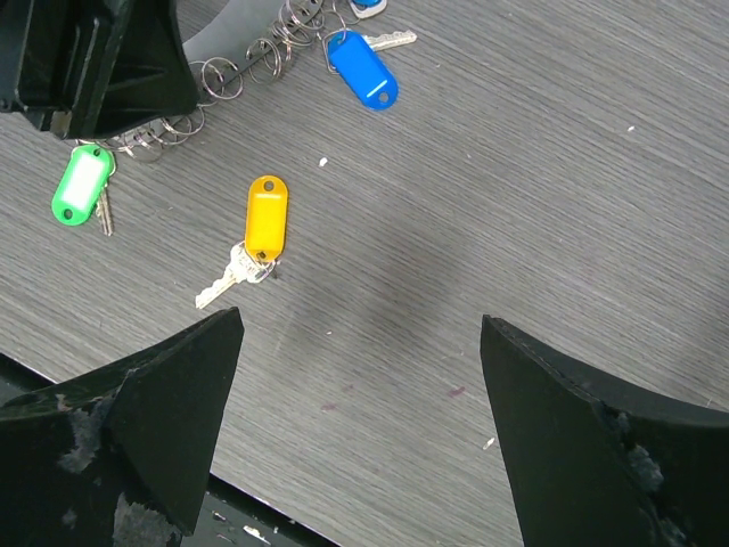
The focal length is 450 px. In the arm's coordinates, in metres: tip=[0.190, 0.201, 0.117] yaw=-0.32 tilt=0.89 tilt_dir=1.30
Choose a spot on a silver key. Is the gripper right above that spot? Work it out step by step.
Silver key: pixel (381, 42)
Where the gripper would land: (373, 306)
Offset right in the picture ≈ 0.005 m
Offset up in the picture ≈ 0.147 m
Picture right, in the arm's axes = (cos(yaw), sin(yaw)) = (cos(-0.32), sin(-0.32)) = (0.949, -0.315)
Picture up, in the arm's axes = (-sin(yaw), cos(yaw)) = (0.315, 0.949)
Move = offset right × picture right + offset up × picture up = 0.005 × (0.949, -0.315) + 0.147 × (0.315, 0.949) = (0.051, 0.138) m
Target = tip + move = (0.190, 0.201) + (0.051, 0.138) = (0.241, 0.339) m
Length of the move = √(0.051² + 0.138²) = 0.147 m
Lined up (within 0.02 m)? 0.147 ≥ 0.02, so no
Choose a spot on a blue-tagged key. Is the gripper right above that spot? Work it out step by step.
Blue-tagged key: pixel (353, 57)
Where the gripper would land: (373, 306)
Offset right in the picture ≈ -0.011 m
Offset up in the picture ≈ 0.138 m
Picture right, in the arm's axes = (cos(yaw), sin(yaw)) = (cos(-0.32), sin(-0.32)) = (0.949, -0.315)
Picture up, in the arm's axes = (-sin(yaw), cos(yaw)) = (0.315, 0.949)
Move = offset right × picture right + offset up × picture up = -0.011 × (0.949, -0.315) + 0.138 × (0.315, 0.949) = (0.033, 0.134) m
Target = tip + move = (0.190, 0.201) + (0.033, 0.134) = (0.223, 0.335) m
Length of the move = √(0.033² + 0.134²) = 0.138 m
Lined up (within 0.02 m)? 0.138 ≥ 0.02, so no
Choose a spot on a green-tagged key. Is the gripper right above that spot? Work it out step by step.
Green-tagged key: pixel (92, 164)
Where the gripper would land: (373, 306)
Offset right in the picture ≈ -0.159 m
Offset up in the picture ≈ 0.080 m
Picture right, in the arm's axes = (cos(yaw), sin(yaw)) = (cos(-0.32), sin(-0.32)) = (0.949, -0.315)
Picture up, in the arm's axes = (-sin(yaw), cos(yaw)) = (0.315, 0.949)
Move = offset right × picture right + offset up × picture up = -0.159 × (0.949, -0.315) + 0.080 × (0.315, 0.949) = (-0.126, 0.126) m
Target = tip + move = (0.190, 0.201) + (-0.126, 0.126) = (0.064, 0.327) m
Length of the move = √((-0.126)² + 0.126²) = 0.178 m
Lined up (within 0.02 m)? 0.178 ≥ 0.02, so no
